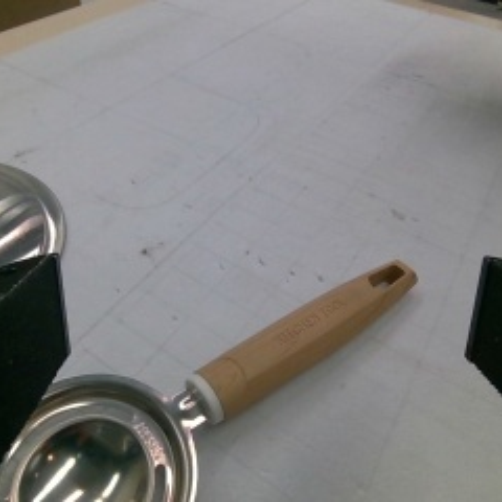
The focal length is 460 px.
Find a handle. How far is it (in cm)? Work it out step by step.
Pixel: (306, 337)
Opposite edges: (290, 315), (318, 359)
Span in pixels = √((318 - 290)² + (359 - 315)²) = 52 px
True span ≈ 2.1 cm
Distance from the camera = focal length · true span / span in pixels = 460 · 2.1 / 52 = 18.6 cm
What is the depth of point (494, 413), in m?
0.18
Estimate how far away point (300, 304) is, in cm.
21.4
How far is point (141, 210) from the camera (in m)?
0.25
